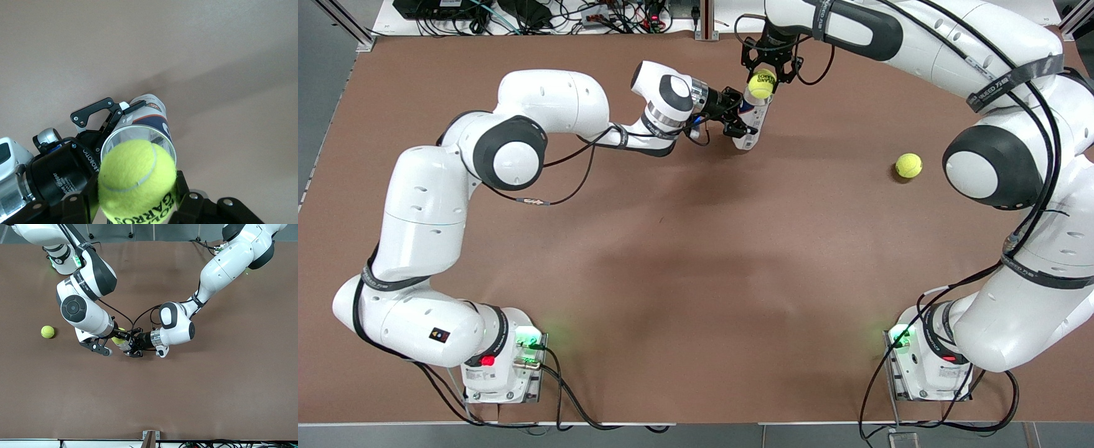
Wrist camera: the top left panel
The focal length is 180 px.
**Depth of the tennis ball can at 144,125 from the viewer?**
176 mm

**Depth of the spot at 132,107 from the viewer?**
244 mm

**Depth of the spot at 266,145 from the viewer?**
388 mm

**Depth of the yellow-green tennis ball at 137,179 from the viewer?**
120 mm

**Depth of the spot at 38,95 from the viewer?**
398 mm

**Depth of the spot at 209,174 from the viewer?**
426 mm

